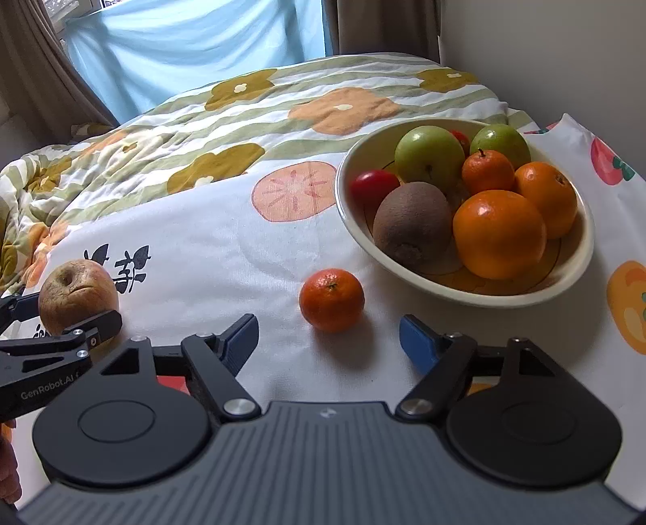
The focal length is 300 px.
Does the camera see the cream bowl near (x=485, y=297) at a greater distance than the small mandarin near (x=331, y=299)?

No.

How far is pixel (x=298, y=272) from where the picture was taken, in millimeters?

Close to 209 millimeters.

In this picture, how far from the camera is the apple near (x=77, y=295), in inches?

The apple near (x=77, y=295) sits about 6 inches away.

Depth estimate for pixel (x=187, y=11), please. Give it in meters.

Estimated at 0.98 meters.

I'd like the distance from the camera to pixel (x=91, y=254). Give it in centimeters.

Estimated at 26 centimeters.

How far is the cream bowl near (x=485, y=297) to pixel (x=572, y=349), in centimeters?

They're about 9 centimeters apart.

